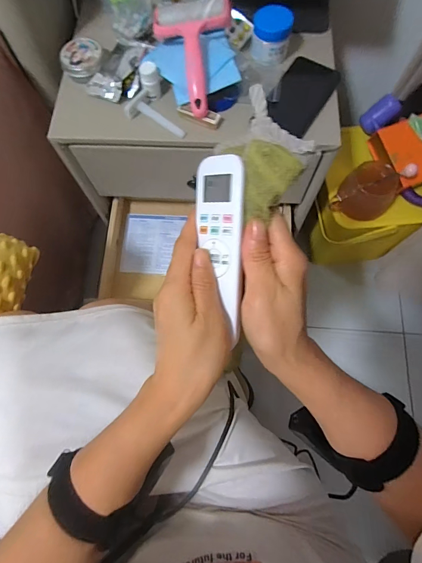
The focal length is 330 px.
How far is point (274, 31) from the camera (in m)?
0.490
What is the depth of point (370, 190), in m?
0.605
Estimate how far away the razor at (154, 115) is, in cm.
51.0
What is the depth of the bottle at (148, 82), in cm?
50.0
